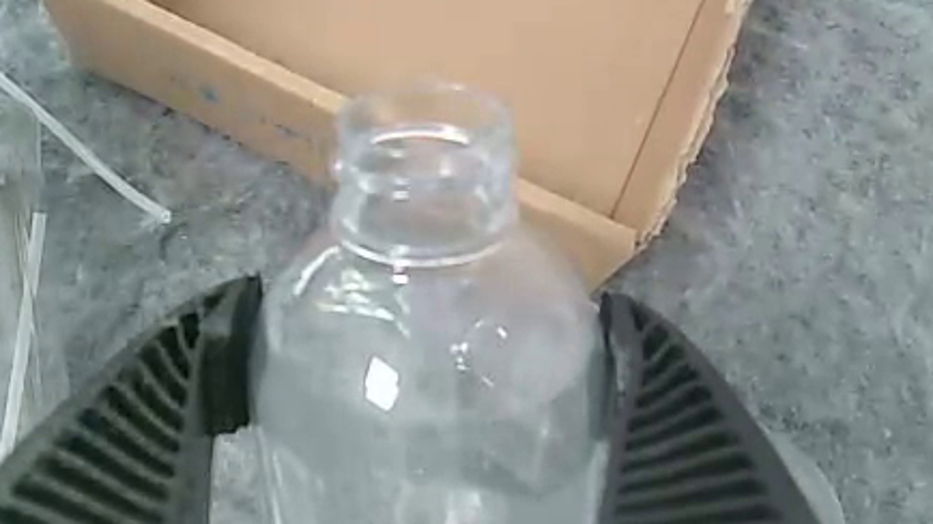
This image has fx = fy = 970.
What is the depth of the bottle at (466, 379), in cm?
12.2
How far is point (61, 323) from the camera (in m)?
0.251
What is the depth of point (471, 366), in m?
0.119
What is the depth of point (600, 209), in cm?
26.7
